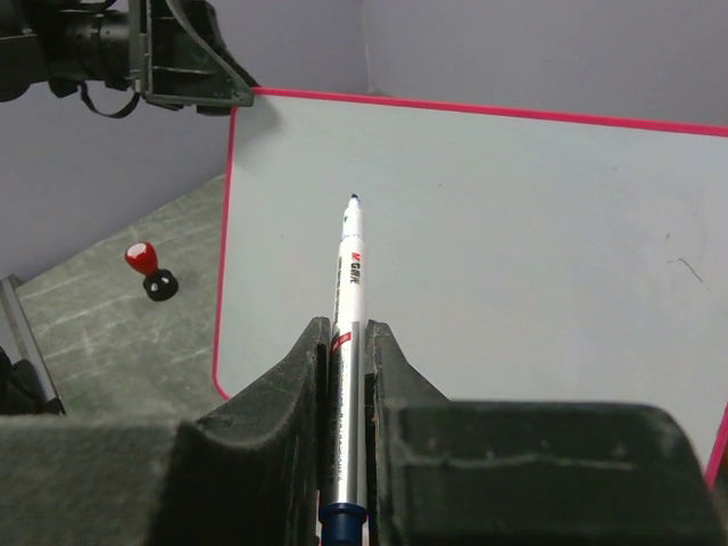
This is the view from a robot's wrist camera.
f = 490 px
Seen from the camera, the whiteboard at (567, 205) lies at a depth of 30.5 cm.
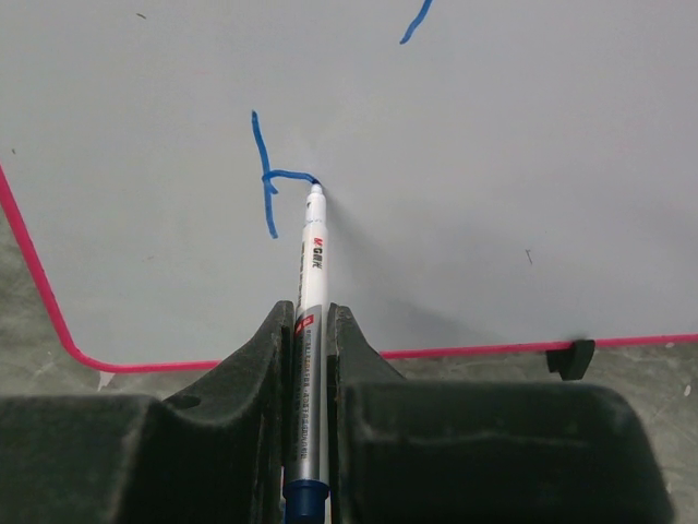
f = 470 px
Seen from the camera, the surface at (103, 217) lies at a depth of 19.8 cm.
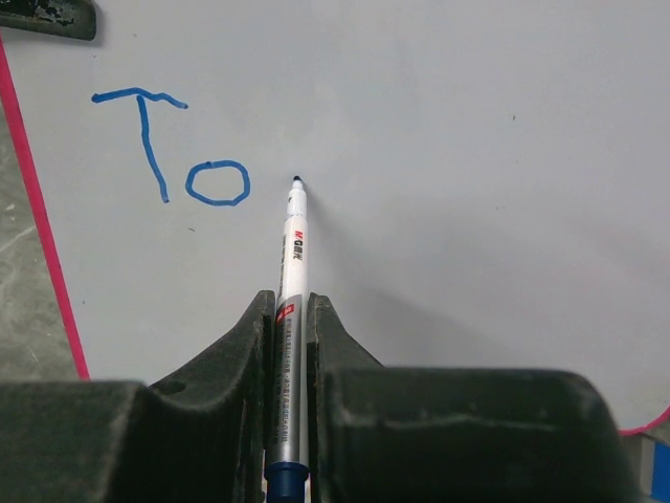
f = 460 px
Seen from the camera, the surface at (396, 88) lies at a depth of 19.1 cm.
